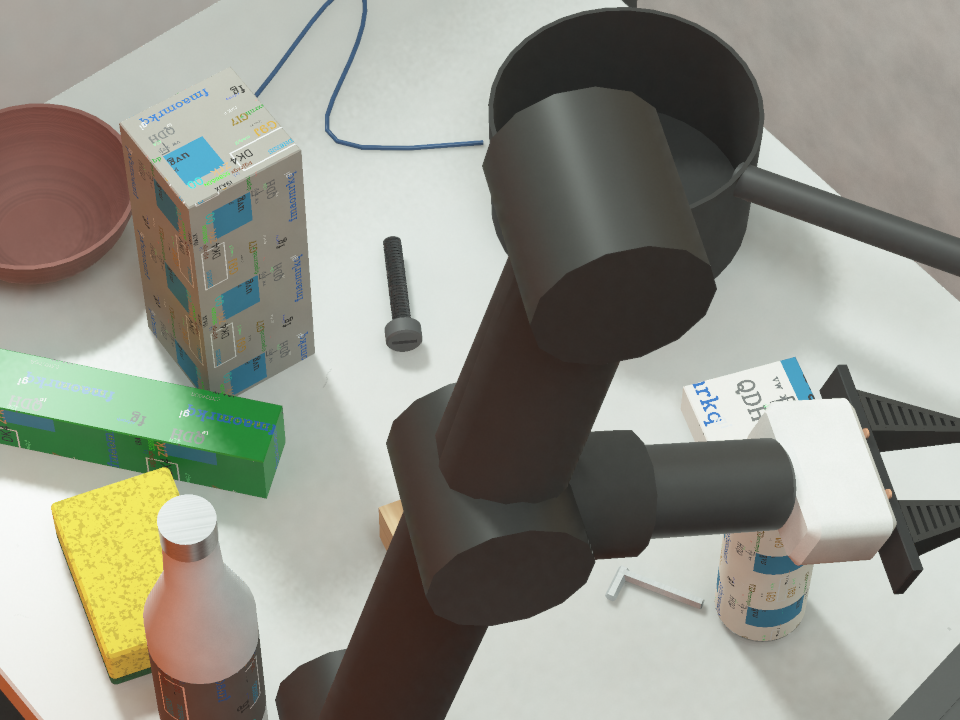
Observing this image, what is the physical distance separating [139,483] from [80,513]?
1.54 inches

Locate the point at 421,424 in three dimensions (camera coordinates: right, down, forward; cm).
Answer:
(-2.6, 2.9, 135.9)

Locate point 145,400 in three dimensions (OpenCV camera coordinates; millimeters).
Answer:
(-199, 24, 1802)

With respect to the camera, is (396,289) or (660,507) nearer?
(660,507)

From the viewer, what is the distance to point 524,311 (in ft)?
4.096

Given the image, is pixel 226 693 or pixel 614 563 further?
pixel 614 563

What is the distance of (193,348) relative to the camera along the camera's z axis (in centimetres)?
181.5

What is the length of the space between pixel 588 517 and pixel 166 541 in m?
0.266

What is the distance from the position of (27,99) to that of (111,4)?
0.094 metres

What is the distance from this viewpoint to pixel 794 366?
1.836 meters

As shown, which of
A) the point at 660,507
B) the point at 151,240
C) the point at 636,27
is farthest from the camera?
the point at 636,27

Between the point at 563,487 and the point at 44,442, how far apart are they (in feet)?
1.851

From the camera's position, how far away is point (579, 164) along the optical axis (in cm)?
121.0

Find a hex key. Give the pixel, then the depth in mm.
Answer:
[650,585], 1770 mm

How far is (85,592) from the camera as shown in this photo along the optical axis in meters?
1.734

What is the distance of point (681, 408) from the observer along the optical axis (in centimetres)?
184.5

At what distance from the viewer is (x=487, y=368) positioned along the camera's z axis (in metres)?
1.284

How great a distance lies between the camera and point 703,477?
1.390 m
